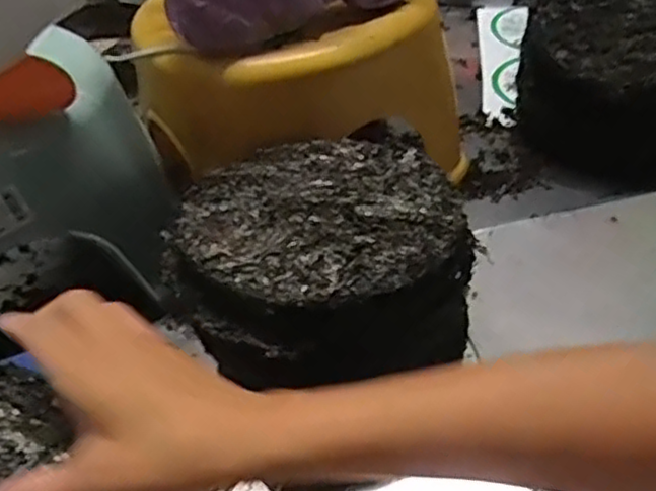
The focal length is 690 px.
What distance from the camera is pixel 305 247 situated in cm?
47.7

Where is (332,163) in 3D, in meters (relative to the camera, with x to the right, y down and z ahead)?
(0.006, -0.063, 0.564)

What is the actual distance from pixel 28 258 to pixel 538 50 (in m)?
0.562

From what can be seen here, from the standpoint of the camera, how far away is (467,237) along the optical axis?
0.493 meters

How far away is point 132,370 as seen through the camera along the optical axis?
31.4cm

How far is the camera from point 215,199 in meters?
0.527

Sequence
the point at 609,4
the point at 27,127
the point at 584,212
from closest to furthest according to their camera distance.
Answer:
1. the point at 27,127
2. the point at 584,212
3. the point at 609,4

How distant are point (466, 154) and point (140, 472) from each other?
60.1 cm

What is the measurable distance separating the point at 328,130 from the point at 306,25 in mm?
107

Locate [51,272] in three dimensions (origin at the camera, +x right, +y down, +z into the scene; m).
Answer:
(-0.261, 0.030, 0.718)

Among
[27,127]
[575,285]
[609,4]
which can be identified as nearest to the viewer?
[27,127]

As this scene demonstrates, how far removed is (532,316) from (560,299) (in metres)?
0.033

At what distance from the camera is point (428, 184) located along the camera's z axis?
1.733 feet

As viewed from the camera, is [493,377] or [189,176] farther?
[189,176]

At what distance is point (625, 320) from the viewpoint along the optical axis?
603mm

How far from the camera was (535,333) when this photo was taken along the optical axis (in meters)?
0.604

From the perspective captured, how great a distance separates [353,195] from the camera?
0.529 m

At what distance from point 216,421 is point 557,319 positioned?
41.0 centimetres

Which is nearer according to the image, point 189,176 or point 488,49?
point 189,176

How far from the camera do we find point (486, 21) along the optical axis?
1.082 metres

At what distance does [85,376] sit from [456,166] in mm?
538

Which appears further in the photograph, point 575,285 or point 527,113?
point 527,113

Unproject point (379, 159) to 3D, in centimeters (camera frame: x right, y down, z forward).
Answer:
(4.3, -6.7, 56.3)
